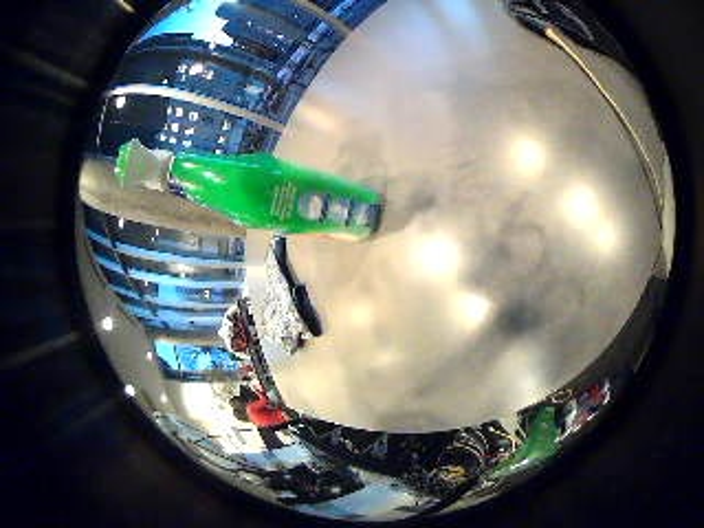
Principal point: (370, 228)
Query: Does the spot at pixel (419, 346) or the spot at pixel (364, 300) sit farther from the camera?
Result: The spot at pixel (364, 300) is the more distant one.
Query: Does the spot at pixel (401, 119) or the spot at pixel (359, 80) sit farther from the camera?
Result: The spot at pixel (359, 80) is the more distant one.
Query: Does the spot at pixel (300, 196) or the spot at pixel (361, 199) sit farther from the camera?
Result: The spot at pixel (361, 199) is the more distant one.
